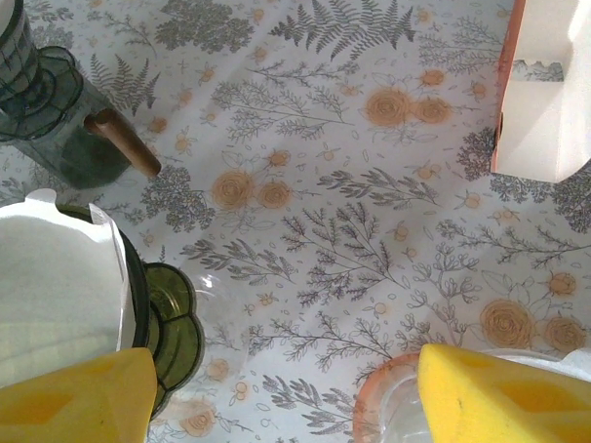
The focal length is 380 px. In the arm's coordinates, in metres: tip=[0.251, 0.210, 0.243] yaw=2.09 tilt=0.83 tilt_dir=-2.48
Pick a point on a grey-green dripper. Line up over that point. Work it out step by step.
Grey-green dripper: at (35, 94)
Going straight down, the gripper lands at: (328, 367)
Gap right in the picture ≈ -0.207 m
Gap up in the picture ≈ 0.199 m
Picture right, in the arm's axes = (cos(yaw), sin(yaw)) = (cos(2.09), sin(2.09)) = (-0.496, 0.868)
Picture up, in the arm's axes = (-sin(yaw), cos(yaw)) = (-0.868, -0.496)
Move = gap right * picture right + gap up * picture up = -0.207 * (-0.496, 0.868) + 0.199 * (-0.868, -0.496) = (-0.070, -0.278) m
New position = tip + move = (0.251, 0.210) + (-0.070, -0.278) = (0.181, -0.068) m
Distance to move = sqrt((-0.070)^2 + (-0.278)^2) = 0.287 m
Lined up to begin with (within 0.02 m)? 0.287 >= 0.02, so no
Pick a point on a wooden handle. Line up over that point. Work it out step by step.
Wooden handle: at (128, 146)
Going straight down, the gripper lands at: (328, 367)
Gap right in the picture ≈ -0.156 m
Gap up in the picture ≈ 0.179 m
Picture right, in the arm's axes = (cos(yaw), sin(yaw)) = (cos(2.09), sin(2.09)) = (-0.496, 0.868)
Picture up, in the arm's axes = (-sin(yaw), cos(yaw)) = (-0.868, -0.496)
Move = gap right * picture right + gap up * picture up = -0.156 * (-0.496, 0.868) + 0.179 * (-0.868, -0.496) = (-0.078, -0.224) m
New position = tip + move = (0.251, 0.210) + (-0.078, -0.224) = (0.173, -0.014) m
Distance to move = sqrt((-0.078)^2 + (-0.224)^2) = 0.237 m
Lined up to begin with (within 0.02 m)? 0.237 >= 0.02, so no
